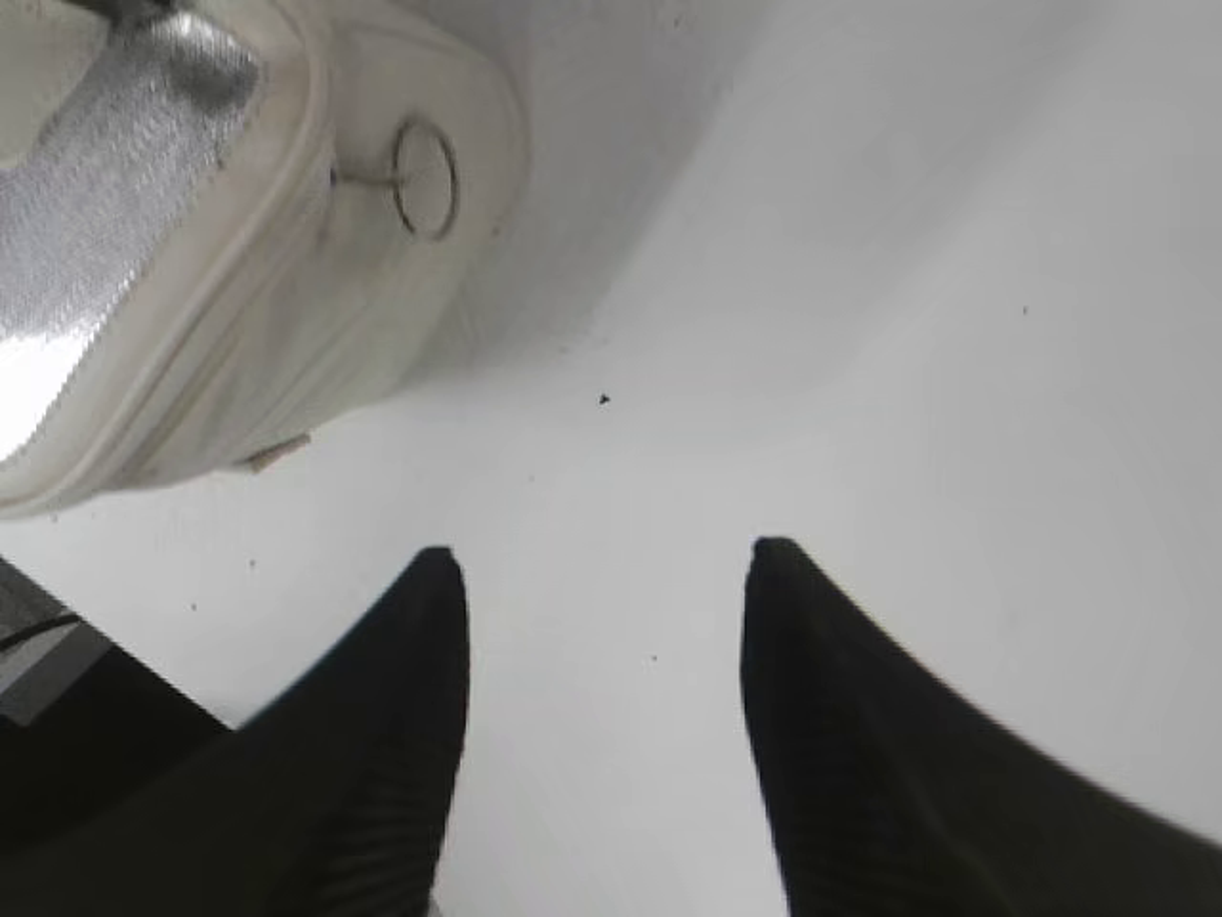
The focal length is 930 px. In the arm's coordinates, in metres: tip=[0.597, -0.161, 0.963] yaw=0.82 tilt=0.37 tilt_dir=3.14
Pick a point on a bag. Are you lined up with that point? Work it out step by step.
Bag: pixel (256, 191)
Going straight down, the gripper lands at: (738, 417)
Gap right in the image: about -0.086 m
Gap up in the image: about 0.060 m
Image right, in the arm's axes = (cos(yaw), sin(yaw)) = (cos(0.82), sin(0.82)) = (0.682, 0.731)
Image up, in the arm's axes = (-sin(yaw), cos(yaw)) = (-0.731, 0.682)
Move = gap right * image right + gap up * image up = -0.086 * (0.682, 0.731) + 0.060 * (-0.731, 0.682) = (-0.103, -0.022) m
Target = tip + move = (0.597, -0.161) + (-0.103, -0.022) = (0.494, -0.183) m
Length of the move = sqrt((-0.103)^2 + (-0.022)^2) = 0.105 m
Lined up (within 0.02 m)? 0.105 >= 0.02, so no
